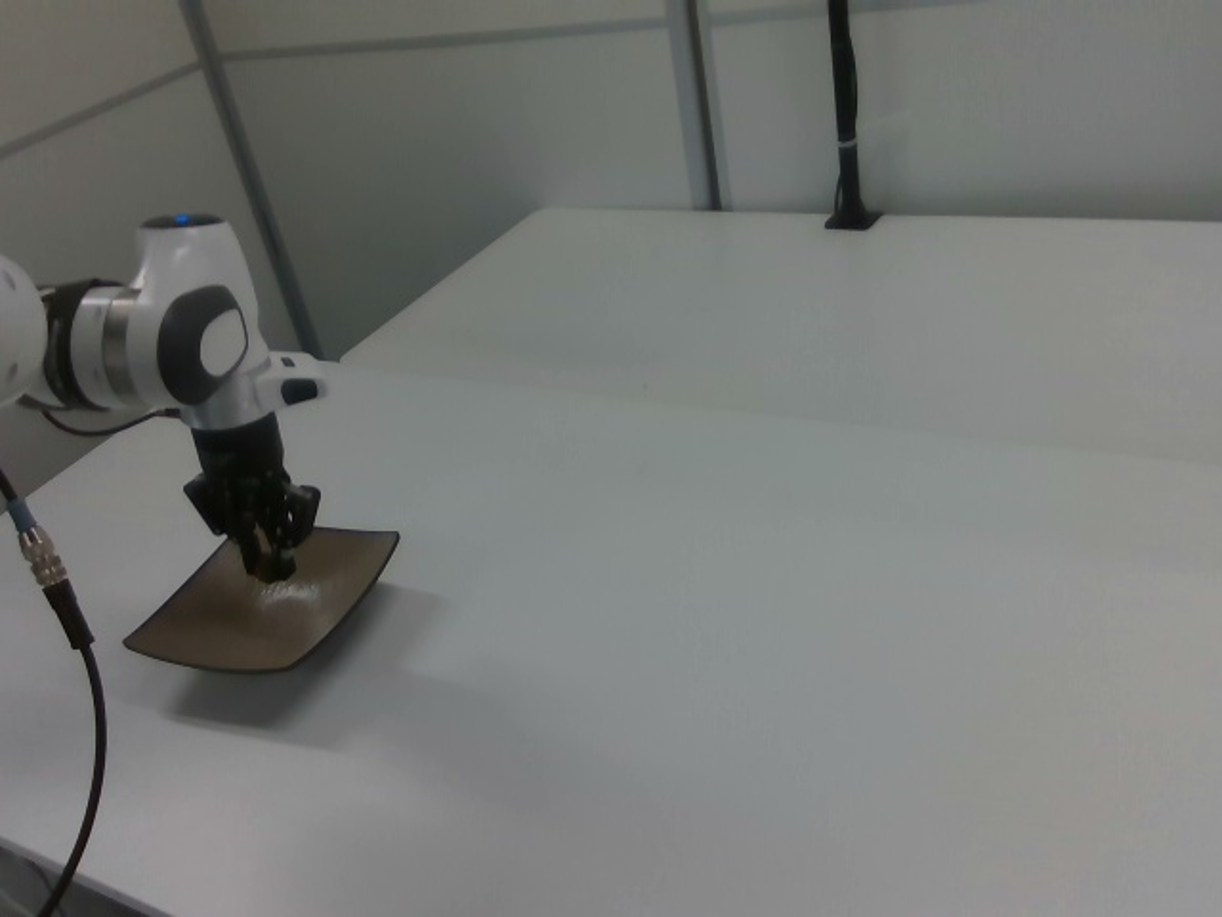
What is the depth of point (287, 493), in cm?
108.5
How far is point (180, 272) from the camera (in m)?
0.928
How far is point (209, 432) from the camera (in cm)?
104.7
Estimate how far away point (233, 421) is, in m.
1.022
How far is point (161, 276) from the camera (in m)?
0.921
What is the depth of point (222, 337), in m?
0.933
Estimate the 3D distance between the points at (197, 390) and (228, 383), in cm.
8.7
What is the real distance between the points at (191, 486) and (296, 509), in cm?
11.7
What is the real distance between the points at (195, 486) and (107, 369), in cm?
23.7
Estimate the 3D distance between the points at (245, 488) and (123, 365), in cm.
22.4
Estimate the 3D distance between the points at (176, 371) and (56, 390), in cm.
10.3
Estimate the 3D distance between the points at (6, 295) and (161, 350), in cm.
20.9
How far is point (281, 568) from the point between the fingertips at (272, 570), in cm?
2.8
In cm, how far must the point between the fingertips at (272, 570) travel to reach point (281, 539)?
5.6
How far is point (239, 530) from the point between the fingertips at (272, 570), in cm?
5.7
